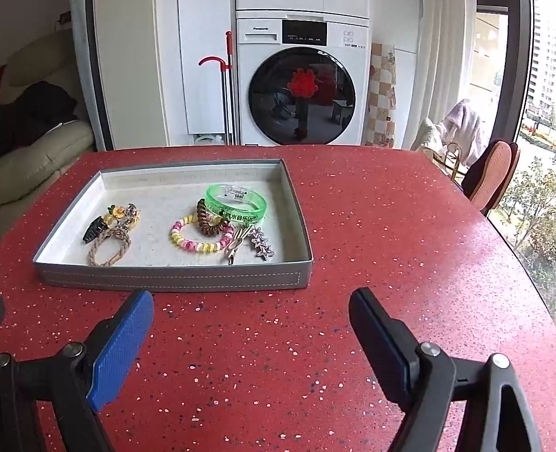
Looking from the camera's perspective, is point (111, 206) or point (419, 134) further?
point (419, 134)

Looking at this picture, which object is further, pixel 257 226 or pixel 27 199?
pixel 27 199

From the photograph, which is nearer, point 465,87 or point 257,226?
point 257,226

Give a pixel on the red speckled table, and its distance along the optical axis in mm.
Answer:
(280,362), 202 mm

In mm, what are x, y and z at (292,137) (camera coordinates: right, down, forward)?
(73, -422, 1304)

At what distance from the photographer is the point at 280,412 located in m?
0.169

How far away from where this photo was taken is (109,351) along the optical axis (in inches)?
2.68

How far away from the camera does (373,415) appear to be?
16.5 centimetres

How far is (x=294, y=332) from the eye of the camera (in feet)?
0.737

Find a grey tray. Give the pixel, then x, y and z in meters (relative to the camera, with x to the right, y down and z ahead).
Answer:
(171,277), at (-0.094, 0.047, 0.233)

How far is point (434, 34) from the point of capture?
2.711 feet

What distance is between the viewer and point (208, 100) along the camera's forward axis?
121.2cm

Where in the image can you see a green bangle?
(236, 201)

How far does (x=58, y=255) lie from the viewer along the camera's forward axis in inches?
10.18

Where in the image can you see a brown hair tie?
(208,220)

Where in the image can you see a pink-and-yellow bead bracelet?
[196,241]

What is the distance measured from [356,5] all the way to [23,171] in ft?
4.903

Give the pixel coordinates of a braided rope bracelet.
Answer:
(110, 249)

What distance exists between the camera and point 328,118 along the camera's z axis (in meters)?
1.245

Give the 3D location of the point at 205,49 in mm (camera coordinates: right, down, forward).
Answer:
(-310, -794, 1057)

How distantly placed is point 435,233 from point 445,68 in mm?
942

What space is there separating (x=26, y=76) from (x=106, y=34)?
2.640 ft

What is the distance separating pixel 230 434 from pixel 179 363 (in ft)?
0.232
